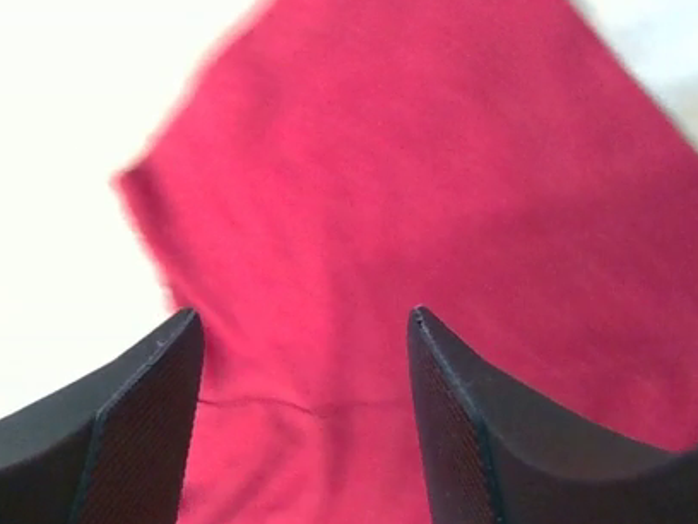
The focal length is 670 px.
<question>Which is nearer in depth, the spot at 688,464 or the spot at 130,122?</question>
<answer>spot at 688,464</answer>
<question>Out of the spot at 313,428 and the spot at 674,321, which is closer in?</question>
<answer>spot at 674,321</answer>
<question>From the viewpoint of this shot, is the spot at 206,33 under 0.1 metres away? (yes/no)</question>
<answer>no</answer>
<question>Distance from the spot at 688,464 to the spot at 296,57? Give it in meters. Digits only.</question>
<answer>0.216</answer>
<question>Let me know the depth of the spot at 296,57. Give it in meters. Digits only.</question>
<answer>0.234</answer>
<question>Next, the distance between the spot at 206,33 and the spot at 674,321. Give it in meters. Digits only.</question>
<answer>0.190</answer>
